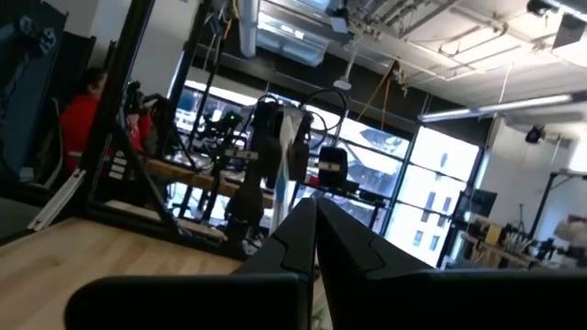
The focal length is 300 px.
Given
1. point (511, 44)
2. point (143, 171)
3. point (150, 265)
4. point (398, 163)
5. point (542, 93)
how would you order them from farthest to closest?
point (398, 163) → point (542, 93) → point (511, 44) → point (143, 171) → point (150, 265)

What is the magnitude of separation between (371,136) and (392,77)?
3.058ft

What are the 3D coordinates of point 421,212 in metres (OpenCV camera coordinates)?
(2.020, 0.784, 4.623)

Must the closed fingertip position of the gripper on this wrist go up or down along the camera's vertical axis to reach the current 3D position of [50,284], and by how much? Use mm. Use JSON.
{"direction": "down", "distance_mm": 156}

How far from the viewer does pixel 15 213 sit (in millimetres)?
580

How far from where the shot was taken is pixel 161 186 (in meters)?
1.68

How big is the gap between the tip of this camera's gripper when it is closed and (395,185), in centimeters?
481.8

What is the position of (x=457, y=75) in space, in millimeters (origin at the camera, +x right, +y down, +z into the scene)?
(2164, -1131, 3864)

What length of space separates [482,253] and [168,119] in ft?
11.76

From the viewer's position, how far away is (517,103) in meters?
3.10

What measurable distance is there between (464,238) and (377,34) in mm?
2705

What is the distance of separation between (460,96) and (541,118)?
1190 millimetres

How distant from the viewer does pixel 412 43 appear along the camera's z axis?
364.5 centimetres

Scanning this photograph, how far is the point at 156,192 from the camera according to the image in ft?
2.26

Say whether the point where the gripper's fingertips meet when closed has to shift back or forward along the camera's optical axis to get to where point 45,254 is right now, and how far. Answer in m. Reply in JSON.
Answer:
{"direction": "forward", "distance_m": 0.373}

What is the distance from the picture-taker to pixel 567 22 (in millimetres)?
2383

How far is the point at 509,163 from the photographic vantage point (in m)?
4.43

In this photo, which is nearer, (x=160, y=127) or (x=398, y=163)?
(x=160, y=127)

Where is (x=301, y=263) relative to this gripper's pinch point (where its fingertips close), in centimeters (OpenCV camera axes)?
(-0.9, 0.2, -4.8)

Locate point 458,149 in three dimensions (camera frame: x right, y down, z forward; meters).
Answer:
(2.622, -0.190, 4.664)

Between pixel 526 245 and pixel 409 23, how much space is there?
2780mm

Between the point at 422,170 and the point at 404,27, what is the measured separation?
2.23 meters

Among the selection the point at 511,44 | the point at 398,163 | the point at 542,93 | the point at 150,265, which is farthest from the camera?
the point at 398,163

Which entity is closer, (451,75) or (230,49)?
(451,75)

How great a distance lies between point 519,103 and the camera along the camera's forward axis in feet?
10.12

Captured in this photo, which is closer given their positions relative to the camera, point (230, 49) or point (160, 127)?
point (160, 127)

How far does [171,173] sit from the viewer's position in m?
1.62
